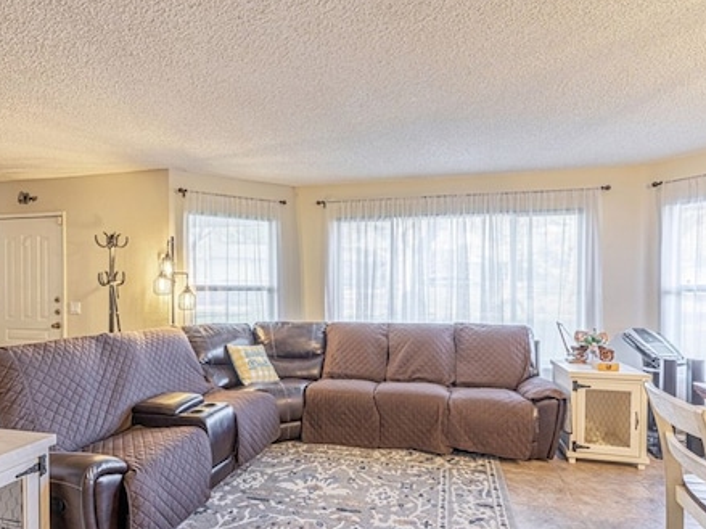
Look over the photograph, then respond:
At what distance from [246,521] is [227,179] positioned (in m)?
3.42

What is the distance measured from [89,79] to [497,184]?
12.1 feet

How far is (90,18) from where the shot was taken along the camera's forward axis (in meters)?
1.88

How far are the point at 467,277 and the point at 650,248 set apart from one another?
170 centimetres

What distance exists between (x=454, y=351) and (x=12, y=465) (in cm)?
331

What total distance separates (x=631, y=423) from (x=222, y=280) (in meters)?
3.84

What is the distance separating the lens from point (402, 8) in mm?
1853

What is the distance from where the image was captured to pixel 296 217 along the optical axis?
5150mm

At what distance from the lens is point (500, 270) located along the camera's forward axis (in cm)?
451

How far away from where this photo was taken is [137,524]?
1.92 m

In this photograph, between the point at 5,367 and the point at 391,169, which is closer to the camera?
the point at 5,367

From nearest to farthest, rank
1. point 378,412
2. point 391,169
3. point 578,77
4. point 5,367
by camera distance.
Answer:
point 5,367
point 578,77
point 378,412
point 391,169

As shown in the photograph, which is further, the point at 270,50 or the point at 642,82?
the point at 642,82

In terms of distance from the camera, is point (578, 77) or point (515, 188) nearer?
point (578, 77)

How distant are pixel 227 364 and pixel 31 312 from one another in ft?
8.03

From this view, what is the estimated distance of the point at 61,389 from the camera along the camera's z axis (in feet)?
7.47

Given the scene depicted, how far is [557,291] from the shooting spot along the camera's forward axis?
440cm

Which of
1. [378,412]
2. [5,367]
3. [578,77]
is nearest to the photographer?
[5,367]

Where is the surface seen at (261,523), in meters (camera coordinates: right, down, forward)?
(-0.50, 1.42, 2.31)

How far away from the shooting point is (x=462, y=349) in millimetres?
4008

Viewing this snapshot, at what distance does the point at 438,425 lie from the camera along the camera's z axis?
337 centimetres

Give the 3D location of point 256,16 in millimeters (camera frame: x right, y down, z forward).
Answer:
(-401, -1015, 1881)

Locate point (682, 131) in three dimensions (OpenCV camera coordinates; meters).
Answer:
(2.42, -0.97, 3.39)
